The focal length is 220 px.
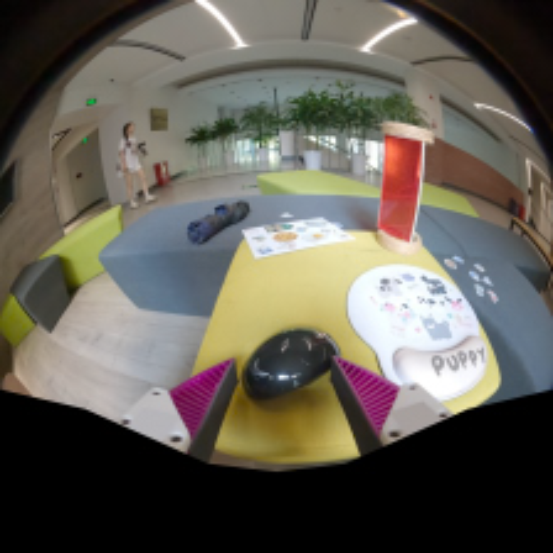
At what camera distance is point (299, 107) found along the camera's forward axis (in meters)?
2.863

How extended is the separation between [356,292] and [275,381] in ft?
0.607

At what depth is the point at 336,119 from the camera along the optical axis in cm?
290.5

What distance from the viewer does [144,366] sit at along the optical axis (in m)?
0.642

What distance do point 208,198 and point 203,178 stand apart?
1958 mm

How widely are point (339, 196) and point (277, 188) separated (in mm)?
397

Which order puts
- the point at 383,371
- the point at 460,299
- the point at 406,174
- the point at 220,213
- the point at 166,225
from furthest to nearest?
1. the point at 166,225
2. the point at 220,213
3. the point at 406,174
4. the point at 460,299
5. the point at 383,371

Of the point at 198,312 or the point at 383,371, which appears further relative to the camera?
the point at 198,312

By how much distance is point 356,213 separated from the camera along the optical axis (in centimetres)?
67.5

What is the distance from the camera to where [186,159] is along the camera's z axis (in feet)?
17.096

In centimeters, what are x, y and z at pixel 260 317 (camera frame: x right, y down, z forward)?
(-2.1, 5.3, 27.4)

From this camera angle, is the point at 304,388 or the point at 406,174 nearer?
the point at 304,388

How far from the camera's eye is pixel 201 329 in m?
0.793

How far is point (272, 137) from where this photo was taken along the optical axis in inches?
193.18

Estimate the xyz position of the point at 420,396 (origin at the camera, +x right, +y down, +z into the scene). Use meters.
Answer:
(0.072, 0.060, 0.075)

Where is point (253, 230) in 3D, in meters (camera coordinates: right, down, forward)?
(-0.054, -0.103, 0.485)

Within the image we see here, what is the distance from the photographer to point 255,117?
4659 millimetres

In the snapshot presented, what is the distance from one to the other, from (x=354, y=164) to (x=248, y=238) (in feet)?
13.222

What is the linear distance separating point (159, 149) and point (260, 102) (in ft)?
10.436

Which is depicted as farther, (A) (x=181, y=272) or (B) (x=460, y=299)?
(A) (x=181, y=272)

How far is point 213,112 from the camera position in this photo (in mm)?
5223

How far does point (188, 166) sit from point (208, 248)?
247.72 inches

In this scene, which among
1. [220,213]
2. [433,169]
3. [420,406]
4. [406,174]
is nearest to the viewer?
[420,406]
